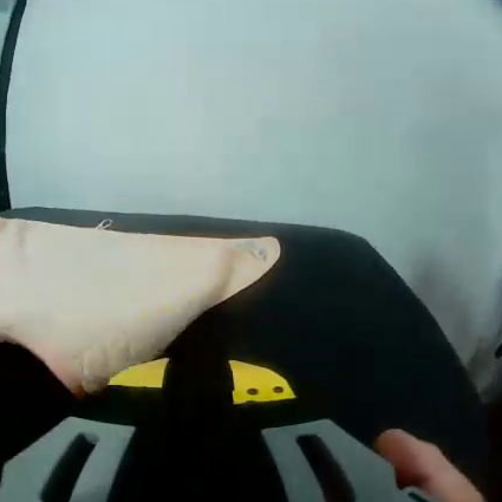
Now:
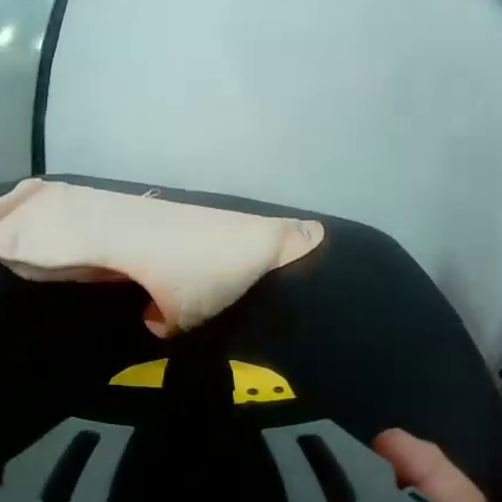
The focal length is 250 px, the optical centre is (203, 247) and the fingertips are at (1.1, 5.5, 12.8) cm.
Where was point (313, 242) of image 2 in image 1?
[267, 264]
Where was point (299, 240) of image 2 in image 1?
[251, 264]
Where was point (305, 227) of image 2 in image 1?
[258, 247]
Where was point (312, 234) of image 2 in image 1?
[266, 254]
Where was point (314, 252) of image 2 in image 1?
[265, 277]
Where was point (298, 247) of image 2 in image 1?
[248, 273]
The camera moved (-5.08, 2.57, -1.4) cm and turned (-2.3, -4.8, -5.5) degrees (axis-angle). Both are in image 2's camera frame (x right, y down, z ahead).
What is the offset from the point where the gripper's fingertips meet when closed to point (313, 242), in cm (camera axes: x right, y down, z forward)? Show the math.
Match in image 1: (267, 264)
Lens distortion: too large to triangulate
Depth ≈ 31.5 cm
Right of the camera ≈ 14.9 cm
Down from the camera ≈ -0.6 cm
From the fingertips = (right, down, depth) − fingertips = (14.9, -0.6, 31.5) − (1.1, 5.5, 12.8) = (13.8, -6.1, 18.7) cm
Between the fingers? no
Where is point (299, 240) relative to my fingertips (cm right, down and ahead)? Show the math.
Match in image 1: (251, 264)
Lens distortion: too large to triangulate
Depth ≈ 30.7 cm
Right of the camera ≈ 12.5 cm
Down from the camera ≈ -0.9 cm
From the fingertips = (right, down, depth) − fingertips = (12.5, -0.9, 30.7) − (1.1, 5.5, 12.8) = (11.4, -6.4, 17.9) cm
Between the fingers? no
